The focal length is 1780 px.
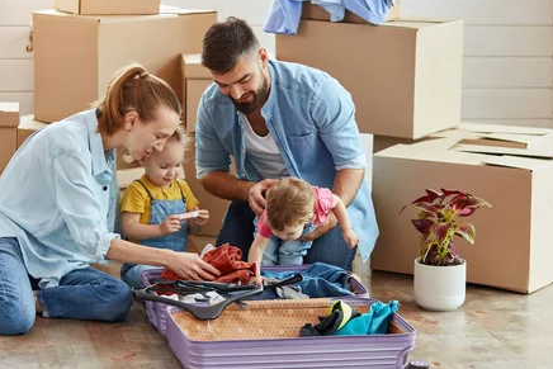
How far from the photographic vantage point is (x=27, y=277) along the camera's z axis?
4875 millimetres

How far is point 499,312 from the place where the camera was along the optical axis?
5112mm

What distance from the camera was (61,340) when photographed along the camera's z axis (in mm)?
4662

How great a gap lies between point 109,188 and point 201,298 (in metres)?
0.63

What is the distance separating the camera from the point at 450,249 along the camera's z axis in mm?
5163

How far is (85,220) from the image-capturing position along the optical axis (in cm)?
473

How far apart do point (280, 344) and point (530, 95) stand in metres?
3.82

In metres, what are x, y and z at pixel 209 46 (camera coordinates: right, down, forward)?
(-0.18, -0.37, 4.77)

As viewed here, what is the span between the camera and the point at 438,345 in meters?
4.67

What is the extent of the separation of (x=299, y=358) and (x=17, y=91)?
10.9 feet

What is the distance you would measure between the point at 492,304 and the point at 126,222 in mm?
1133

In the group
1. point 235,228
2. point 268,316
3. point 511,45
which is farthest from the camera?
point 511,45

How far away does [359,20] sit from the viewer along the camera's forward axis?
601 cm

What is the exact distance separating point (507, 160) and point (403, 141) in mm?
694

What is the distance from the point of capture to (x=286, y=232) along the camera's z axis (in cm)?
485

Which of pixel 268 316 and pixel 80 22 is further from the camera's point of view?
pixel 80 22

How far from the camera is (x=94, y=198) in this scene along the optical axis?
478 cm

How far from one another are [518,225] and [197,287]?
3.68 ft

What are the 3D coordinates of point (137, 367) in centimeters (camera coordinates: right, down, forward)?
(-34, 45, 438)

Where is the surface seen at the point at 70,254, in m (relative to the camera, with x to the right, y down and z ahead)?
(-0.58, 0.20, 5.02)

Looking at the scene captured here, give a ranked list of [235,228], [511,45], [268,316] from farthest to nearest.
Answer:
[511,45] > [235,228] > [268,316]

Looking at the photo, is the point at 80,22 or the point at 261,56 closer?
the point at 261,56

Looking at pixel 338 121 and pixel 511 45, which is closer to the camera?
pixel 338 121
